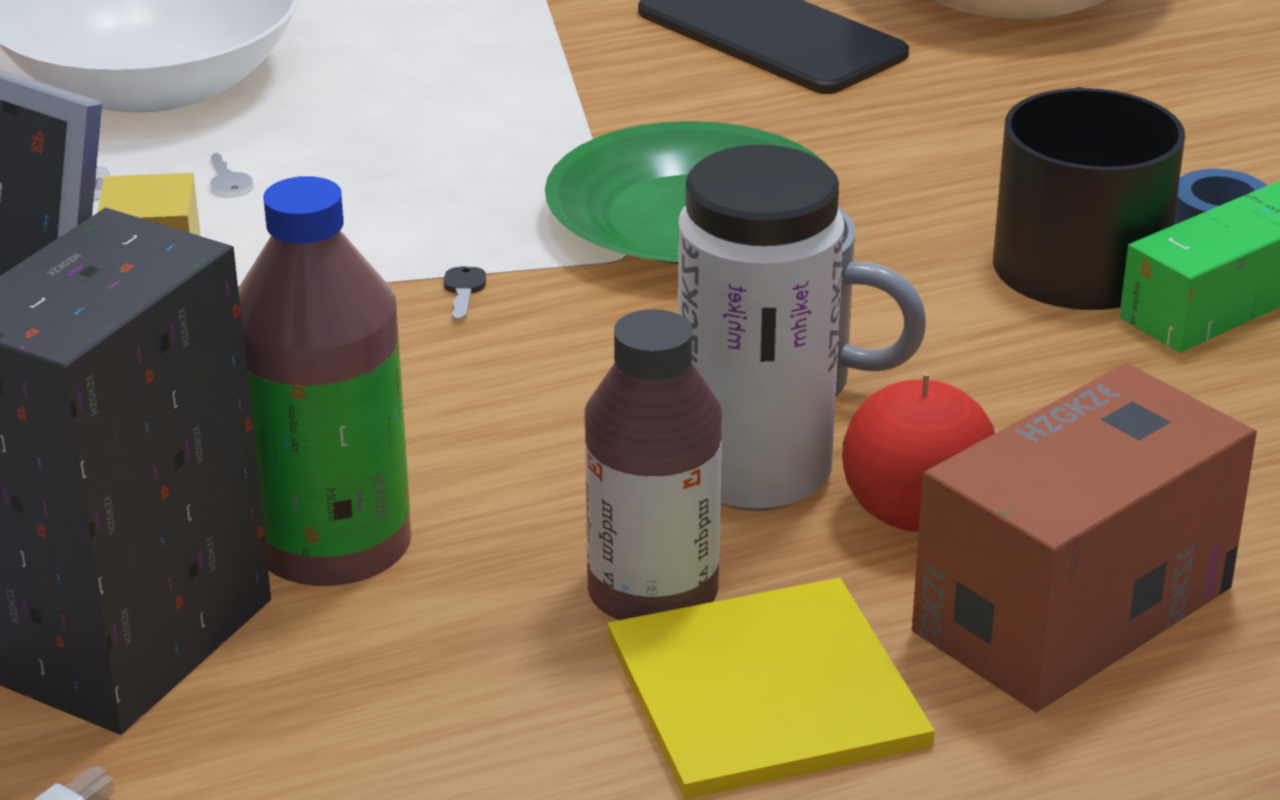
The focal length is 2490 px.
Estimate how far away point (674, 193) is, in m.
1.277
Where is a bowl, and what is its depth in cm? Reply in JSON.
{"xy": [142, 45], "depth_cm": 142.5}
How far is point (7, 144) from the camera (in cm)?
93.6
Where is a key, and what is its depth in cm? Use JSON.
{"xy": [229, 180], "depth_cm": 129.1}
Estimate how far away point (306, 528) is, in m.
0.995
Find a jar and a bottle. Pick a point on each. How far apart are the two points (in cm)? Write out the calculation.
Jar: at (765, 315), depth ≈ 99.3 cm
Bottle: at (652, 473), depth ≈ 94.8 cm
Gap in the image plane ≈ 7.7 cm
Depth gap = 99.3 − 94.8 = 4.5 cm
Straight-line distance = √(gap in the image plane² + depth gap²) = √(7.7² + 4.5²) = 8.9 cm
